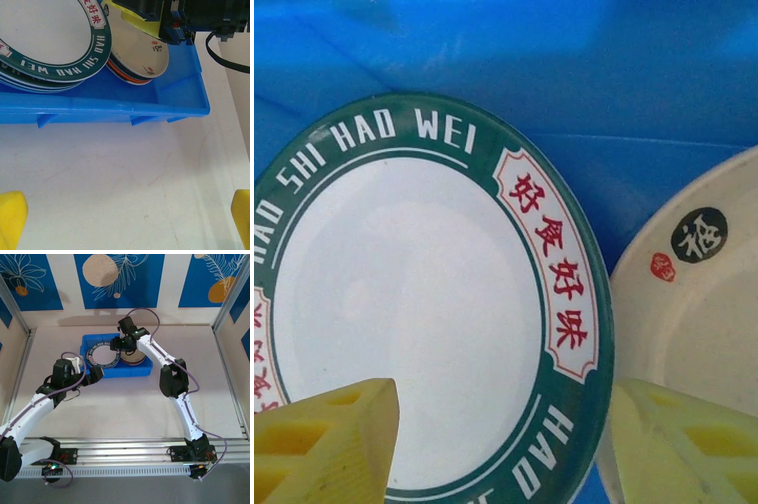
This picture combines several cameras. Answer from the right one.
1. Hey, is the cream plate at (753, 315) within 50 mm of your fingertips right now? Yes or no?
No.
